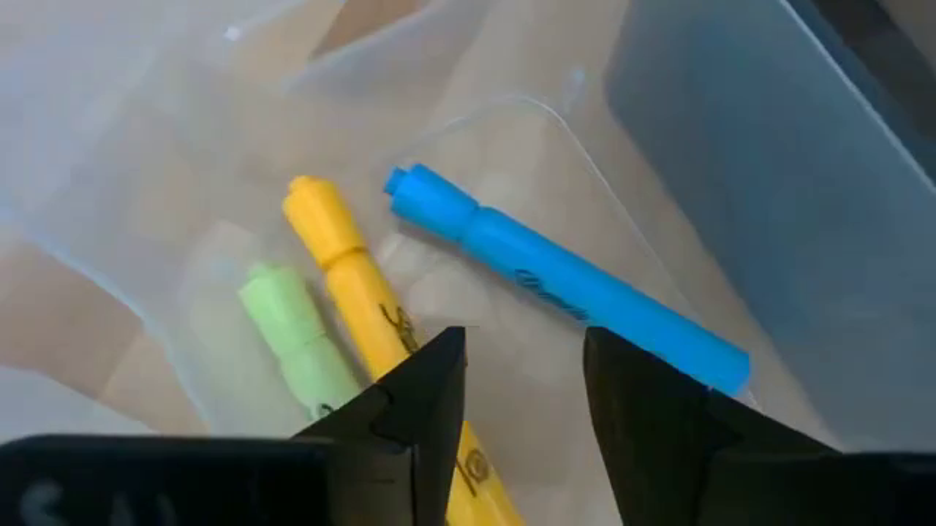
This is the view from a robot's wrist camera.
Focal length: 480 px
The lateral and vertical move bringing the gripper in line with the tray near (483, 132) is 7 mm to the left and 43 mm up.
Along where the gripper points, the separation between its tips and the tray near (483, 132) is 78 mm.
